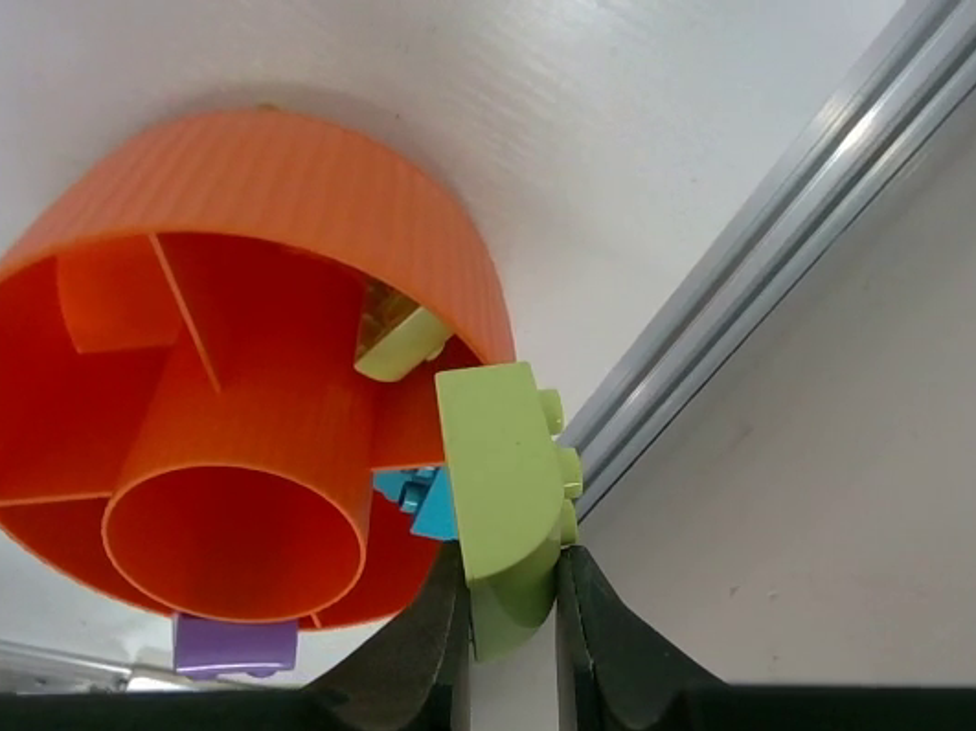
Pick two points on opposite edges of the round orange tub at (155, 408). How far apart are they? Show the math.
Physical size ≈ 15.4 cm
Edge pixels: (128, 600), (316, 120)
Size in the image = √((316 − 128)² + (600 − 120)²) = 516 px
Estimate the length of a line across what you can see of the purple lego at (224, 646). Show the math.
Physical size ≈ 3.3 cm
Edge pixels: (173, 646), (296, 646)
Size in the image = 296 − 173 = 123 px
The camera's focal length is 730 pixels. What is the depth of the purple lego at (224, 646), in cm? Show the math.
Depth = focal length × physical size ÷ size in the image = 730 × 3.3 ÷ 123 = 19.6 cm
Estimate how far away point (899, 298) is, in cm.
27.2
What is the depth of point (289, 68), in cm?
21.1
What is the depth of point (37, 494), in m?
0.191
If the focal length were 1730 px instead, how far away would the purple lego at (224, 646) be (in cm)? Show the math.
Depth = focal length × physical size ÷ size in the image = 1730 × 3.3 ÷ 123 = 46.4 cm
